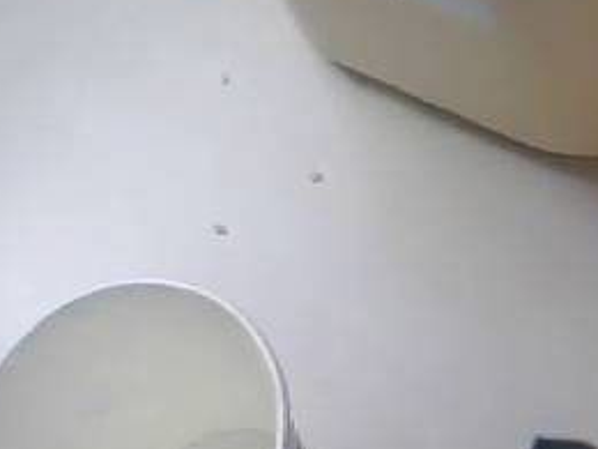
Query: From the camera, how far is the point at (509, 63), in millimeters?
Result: 311
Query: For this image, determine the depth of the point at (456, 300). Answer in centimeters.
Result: 33.9
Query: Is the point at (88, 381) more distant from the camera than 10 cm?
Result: yes
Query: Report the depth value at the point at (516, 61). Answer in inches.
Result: 12.1
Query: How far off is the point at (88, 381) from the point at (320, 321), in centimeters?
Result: 8.5
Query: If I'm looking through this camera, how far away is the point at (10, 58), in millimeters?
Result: 437
